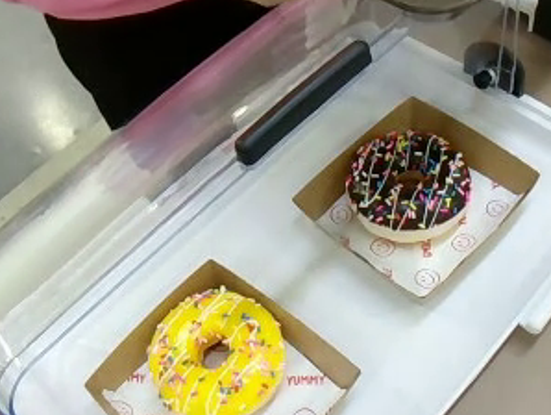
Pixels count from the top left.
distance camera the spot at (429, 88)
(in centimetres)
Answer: Looks like 58 centimetres.
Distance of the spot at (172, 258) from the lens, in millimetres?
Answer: About 518 millimetres from the camera.
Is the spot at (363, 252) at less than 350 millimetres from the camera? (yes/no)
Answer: No
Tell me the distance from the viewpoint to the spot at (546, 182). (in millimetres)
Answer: Somewhere near 507 millimetres.
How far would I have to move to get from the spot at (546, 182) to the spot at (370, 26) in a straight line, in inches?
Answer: Just about 9 inches.
